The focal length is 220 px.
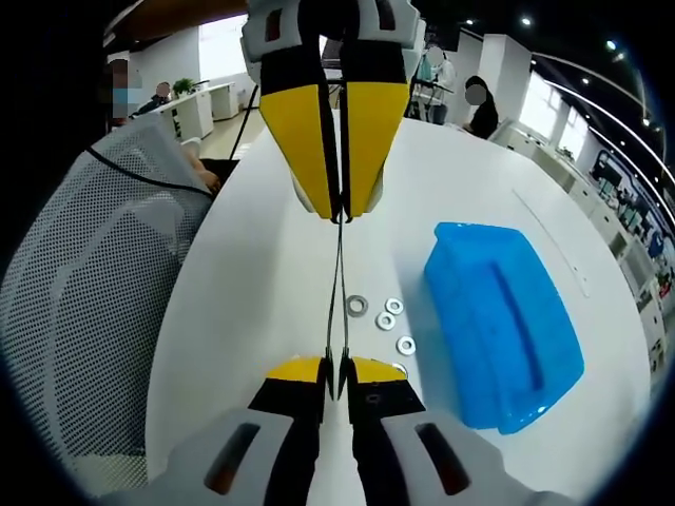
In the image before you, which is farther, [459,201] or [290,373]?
[459,201]

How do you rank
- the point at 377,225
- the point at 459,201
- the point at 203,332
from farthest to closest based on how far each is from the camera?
1. the point at 459,201
2. the point at 377,225
3. the point at 203,332

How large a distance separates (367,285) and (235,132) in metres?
3.36

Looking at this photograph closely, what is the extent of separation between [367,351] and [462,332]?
7.0cm

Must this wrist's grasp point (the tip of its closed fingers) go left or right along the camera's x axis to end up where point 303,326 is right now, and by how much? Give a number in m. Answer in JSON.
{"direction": "left", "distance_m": 0.031}

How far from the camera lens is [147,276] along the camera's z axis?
16.3cm

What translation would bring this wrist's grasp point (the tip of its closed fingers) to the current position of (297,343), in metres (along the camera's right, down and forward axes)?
(-0.034, 0.000, 0.026)

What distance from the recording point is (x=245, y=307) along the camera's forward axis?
0.542 ft

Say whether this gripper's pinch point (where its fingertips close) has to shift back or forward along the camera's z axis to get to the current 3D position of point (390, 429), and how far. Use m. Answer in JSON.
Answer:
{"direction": "back", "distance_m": 0.076}

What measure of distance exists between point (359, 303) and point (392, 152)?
344 millimetres

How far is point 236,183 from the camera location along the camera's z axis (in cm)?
28.5

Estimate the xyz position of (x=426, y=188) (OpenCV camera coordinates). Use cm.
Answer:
(13.5, -10.7, 31.4)

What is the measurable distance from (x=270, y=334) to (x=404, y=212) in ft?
0.68

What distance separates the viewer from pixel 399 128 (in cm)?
54.4

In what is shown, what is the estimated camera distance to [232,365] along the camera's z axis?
133 mm

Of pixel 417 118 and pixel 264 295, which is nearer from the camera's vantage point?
pixel 264 295

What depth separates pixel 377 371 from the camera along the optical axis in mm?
87

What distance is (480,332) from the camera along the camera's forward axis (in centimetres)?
11.2

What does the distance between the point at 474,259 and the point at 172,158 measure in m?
0.36

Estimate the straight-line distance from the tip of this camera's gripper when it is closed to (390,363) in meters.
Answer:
0.04

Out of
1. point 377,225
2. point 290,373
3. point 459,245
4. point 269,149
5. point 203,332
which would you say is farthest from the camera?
point 269,149

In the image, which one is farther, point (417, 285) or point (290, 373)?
point (417, 285)

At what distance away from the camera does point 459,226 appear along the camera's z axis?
0.558 feet

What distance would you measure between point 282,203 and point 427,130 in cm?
59.0

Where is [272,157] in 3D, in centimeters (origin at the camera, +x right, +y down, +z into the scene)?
(-11.4, -17.3, 34.6)

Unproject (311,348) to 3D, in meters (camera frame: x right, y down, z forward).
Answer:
(-0.019, 0.065, 0.149)

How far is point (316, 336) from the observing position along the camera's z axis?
0.511ft
